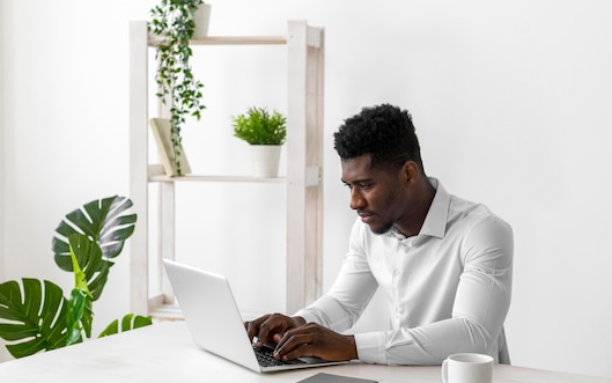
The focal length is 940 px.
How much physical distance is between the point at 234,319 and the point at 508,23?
1835 mm

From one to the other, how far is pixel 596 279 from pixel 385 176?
47.5 inches

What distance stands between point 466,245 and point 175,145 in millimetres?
1558

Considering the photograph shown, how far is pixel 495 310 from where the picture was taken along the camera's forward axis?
218 centimetres

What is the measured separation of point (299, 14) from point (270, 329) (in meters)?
1.82

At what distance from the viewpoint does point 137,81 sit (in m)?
3.51

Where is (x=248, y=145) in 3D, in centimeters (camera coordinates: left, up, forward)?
(23, 19, 379)

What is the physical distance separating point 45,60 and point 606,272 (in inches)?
100

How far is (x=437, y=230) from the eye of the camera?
238 cm

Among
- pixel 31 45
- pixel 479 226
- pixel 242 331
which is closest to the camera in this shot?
pixel 242 331

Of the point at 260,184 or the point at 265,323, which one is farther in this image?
the point at 260,184

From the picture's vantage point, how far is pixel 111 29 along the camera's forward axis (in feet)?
13.2

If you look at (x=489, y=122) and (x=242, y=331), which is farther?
(x=489, y=122)

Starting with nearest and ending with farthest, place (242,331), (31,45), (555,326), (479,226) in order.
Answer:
(242,331)
(479,226)
(555,326)
(31,45)

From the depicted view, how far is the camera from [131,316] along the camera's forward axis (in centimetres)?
336

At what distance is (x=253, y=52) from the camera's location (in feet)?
12.4

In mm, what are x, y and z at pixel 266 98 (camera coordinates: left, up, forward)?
(157, 370, 3752)

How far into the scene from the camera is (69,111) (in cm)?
412

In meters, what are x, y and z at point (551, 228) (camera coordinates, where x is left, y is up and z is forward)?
(-0.87, -0.13, 3.29)

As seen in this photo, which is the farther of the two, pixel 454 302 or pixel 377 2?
pixel 377 2

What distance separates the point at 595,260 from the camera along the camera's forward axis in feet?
10.5

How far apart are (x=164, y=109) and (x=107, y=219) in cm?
59

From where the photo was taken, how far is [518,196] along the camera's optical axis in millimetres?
3337
